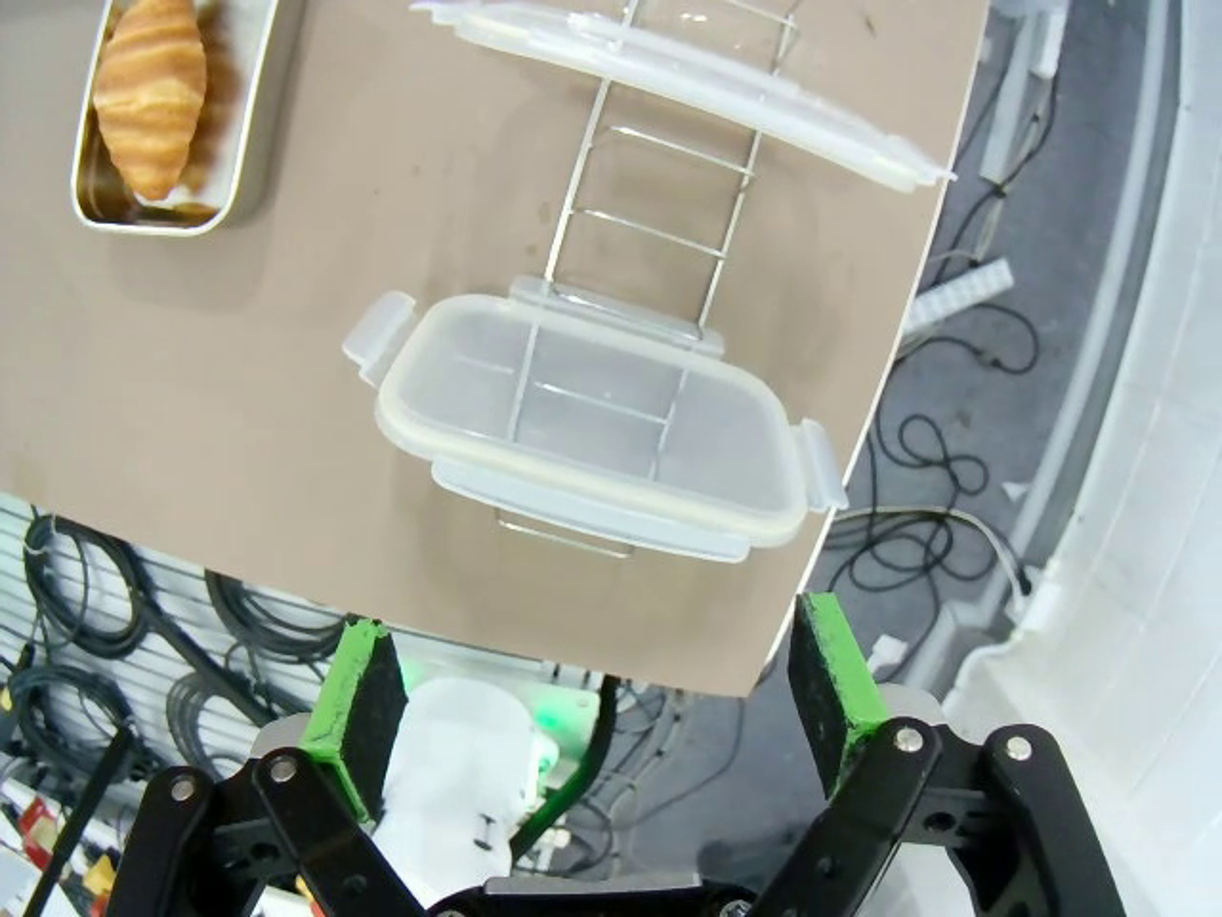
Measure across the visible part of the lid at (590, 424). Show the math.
True size ≈ 22.9 cm
Opposite edges: (346, 349), (842, 503)
Size in pixels = √((842 − 346)² + (503 − 349)²) = 519 px
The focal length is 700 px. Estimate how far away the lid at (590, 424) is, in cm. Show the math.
Distance from the camera = focal length × true size ÷ size in pixels = 700 × 22.9 ÷ 519 = 30.9 cm
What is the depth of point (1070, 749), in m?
1.142
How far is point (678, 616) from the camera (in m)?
0.457
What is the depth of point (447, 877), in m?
0.456
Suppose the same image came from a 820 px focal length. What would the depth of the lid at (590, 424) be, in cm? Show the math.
Distance from the camera = focal length × true size ÷ size in pixels = 820 × 22.9 ÷ 519 = 36.2 cm
